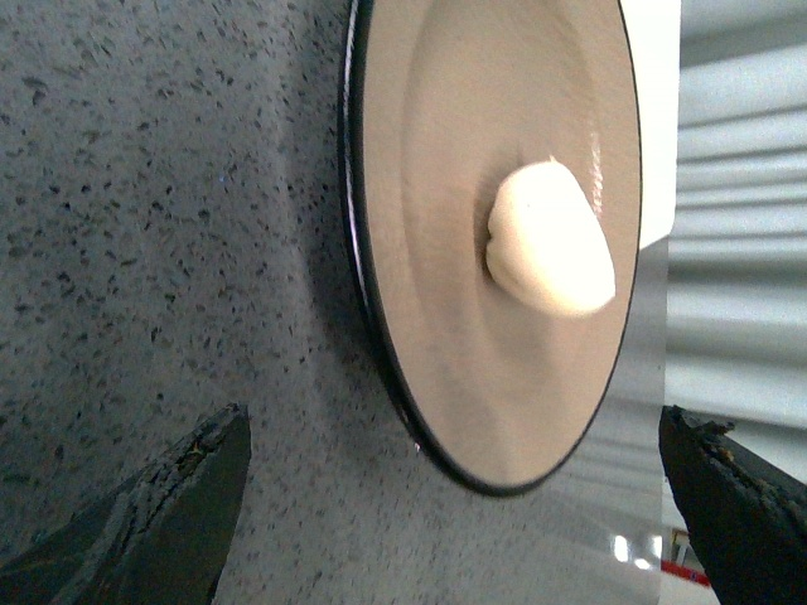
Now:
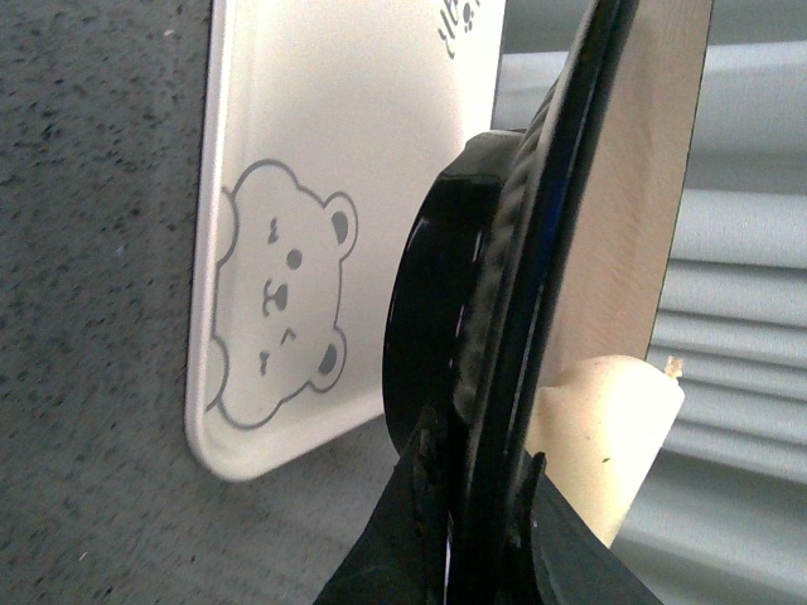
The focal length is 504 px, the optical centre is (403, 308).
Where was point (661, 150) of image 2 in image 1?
out of view
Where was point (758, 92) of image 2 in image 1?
out of view
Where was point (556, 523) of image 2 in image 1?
on the gripper
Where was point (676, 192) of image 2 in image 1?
out of view
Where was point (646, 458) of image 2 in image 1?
out of view
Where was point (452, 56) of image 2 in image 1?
out of view
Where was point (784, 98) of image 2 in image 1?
out of view
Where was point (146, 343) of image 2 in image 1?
hidden
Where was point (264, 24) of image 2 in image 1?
out of view
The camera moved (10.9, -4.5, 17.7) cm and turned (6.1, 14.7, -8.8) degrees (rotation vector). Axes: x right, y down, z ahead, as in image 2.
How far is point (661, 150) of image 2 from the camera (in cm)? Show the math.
Same point in image 1: out of view, so can't triangulate
Depth by eye: about 19.0 cm
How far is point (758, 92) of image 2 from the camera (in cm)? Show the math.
Same point in image 1: out of view, so can't triangulate
Depth by eye: about 34.7 cm
